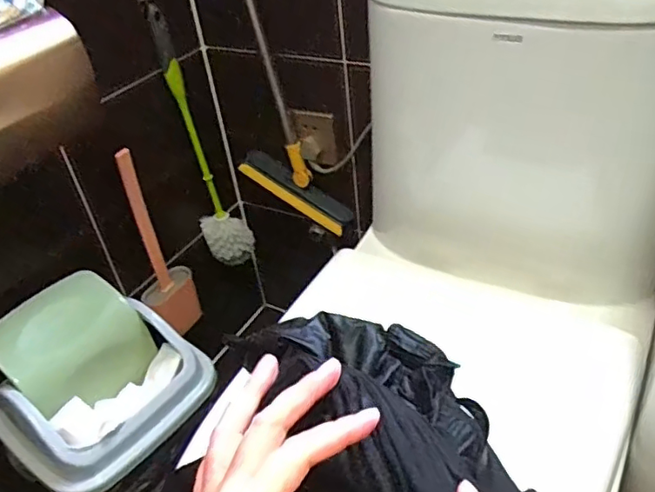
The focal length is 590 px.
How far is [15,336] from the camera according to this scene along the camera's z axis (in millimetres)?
725

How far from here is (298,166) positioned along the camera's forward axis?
0.93 m

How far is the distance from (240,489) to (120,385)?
21.54 inches

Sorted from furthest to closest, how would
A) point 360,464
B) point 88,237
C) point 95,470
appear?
point 88,237 → point 95,470 → point 360,464

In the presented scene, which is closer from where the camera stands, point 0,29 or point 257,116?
point 0,29

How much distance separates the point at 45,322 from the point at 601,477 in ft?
2.07

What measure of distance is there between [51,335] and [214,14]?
1.743ft

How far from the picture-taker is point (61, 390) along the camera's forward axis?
717 mm

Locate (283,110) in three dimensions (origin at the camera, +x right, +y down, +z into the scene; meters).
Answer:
(-0.067, -0.205, 0.887)

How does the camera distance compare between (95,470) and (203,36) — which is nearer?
(95,470)

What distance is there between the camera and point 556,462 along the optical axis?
490 millimetres

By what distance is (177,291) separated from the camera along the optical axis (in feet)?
3.08

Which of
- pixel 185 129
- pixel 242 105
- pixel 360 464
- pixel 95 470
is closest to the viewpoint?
pixel 360 464

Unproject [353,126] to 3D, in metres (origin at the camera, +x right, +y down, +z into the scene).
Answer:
(0.039, -0.178, 0.869)

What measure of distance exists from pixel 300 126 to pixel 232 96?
16.1 centimetres

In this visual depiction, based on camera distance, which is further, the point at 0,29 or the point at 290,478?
the point at 0,29

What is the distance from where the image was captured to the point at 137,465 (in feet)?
2.32

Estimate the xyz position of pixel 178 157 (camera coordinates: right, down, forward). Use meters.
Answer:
(-0.234, -0.139, 0.924)

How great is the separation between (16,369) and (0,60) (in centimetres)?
36.3

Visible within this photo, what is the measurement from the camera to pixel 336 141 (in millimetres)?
914

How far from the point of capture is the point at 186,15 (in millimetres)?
871

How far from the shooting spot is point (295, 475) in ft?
0.89

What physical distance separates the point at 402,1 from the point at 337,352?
0.39 m
